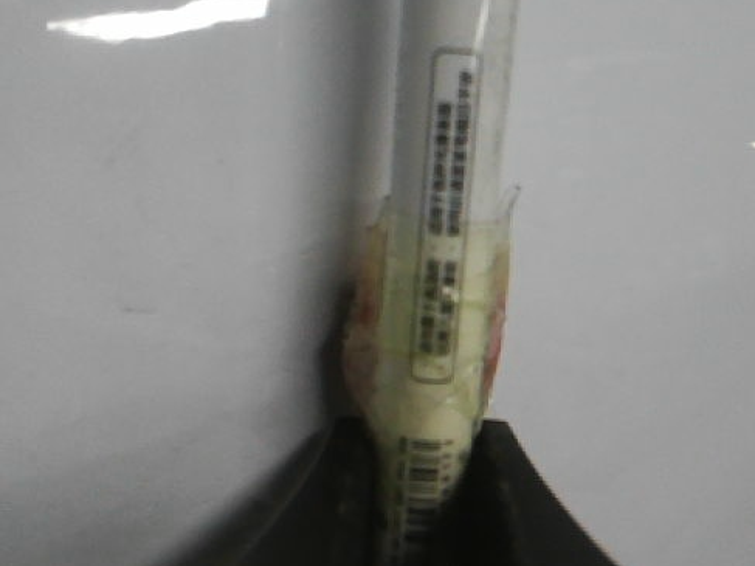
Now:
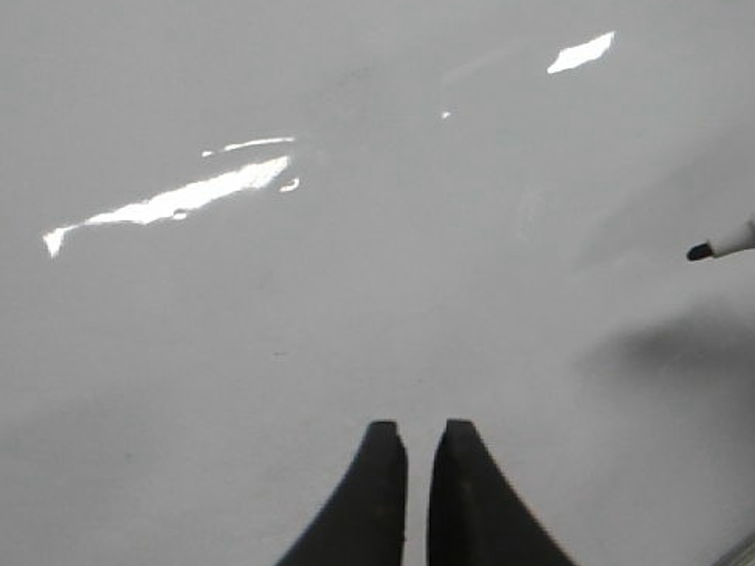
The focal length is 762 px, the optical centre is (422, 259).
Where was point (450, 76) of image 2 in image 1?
out of view
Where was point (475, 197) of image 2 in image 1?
[581, 46]
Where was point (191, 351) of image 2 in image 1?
out of view
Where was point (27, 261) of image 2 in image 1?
out of view
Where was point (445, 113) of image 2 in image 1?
out of view
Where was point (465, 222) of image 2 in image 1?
[554, 94]
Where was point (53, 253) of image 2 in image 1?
out of view
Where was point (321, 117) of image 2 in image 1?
out of view
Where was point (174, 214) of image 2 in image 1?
out of view
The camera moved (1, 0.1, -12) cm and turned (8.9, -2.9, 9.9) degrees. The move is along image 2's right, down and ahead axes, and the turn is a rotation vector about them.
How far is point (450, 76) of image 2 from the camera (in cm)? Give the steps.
Match in image 1: out of view, so can't triangulate
Estimated depth ~ 23.8 cm
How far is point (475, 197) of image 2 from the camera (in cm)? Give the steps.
Match in image 1: (581, 46)
Lens distortion: small
Corrected for the turn = (581, 46) rotated by (-8.9, 2.9, -9.9) degrees = (587, 141)
Parallax in x = 587 - 475 = 112 px
Pixels from centre = 587 - 422 = 165 px
Depth = (focal length * move right - pixels from centre * move ahead) / parallax = (762 * 1 - 165 * (-12)) / 112 = (762 - (-1980)) / 112 = 2742 / 112 = 24.5 cm
